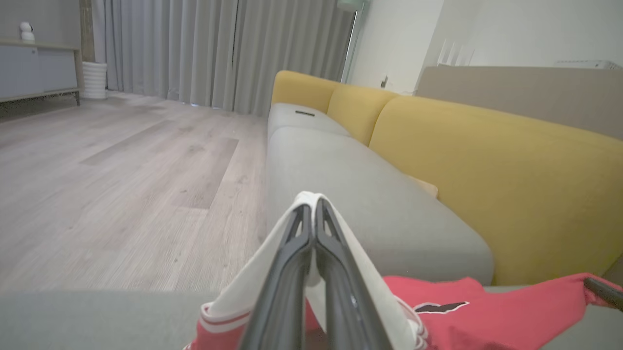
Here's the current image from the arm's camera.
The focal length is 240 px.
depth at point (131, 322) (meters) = 0.242
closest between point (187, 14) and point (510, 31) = point (510, 31)
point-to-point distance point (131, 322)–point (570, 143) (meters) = 0.916
